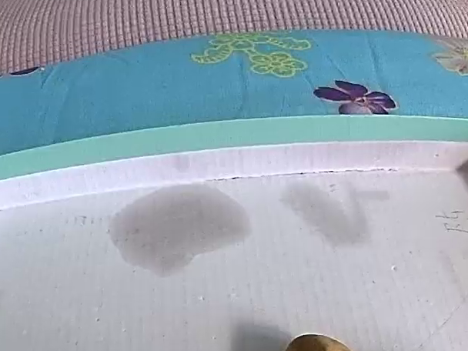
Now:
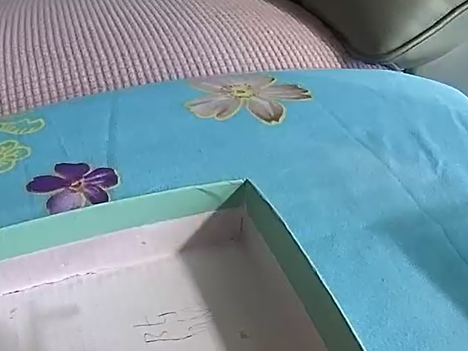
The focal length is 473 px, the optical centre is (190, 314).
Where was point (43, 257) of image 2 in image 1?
[364, 148]
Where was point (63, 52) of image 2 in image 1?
out of view
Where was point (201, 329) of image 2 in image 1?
out of view
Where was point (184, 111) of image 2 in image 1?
[432, 61]
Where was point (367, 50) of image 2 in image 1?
out of view
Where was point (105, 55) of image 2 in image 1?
out of view
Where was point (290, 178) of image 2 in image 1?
out of view
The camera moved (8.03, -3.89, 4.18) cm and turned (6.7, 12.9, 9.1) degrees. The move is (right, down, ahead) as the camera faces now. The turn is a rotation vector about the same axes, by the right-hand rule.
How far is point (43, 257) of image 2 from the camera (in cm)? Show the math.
Same point in image 1: (364, 148)
Lens distortion: too large to triangulate
Depth by eye: about 17.9 cm
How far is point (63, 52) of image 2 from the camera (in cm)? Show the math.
Same point in image 1: out of view, so can't triangulate
Depth by eye: about 34.8 cm
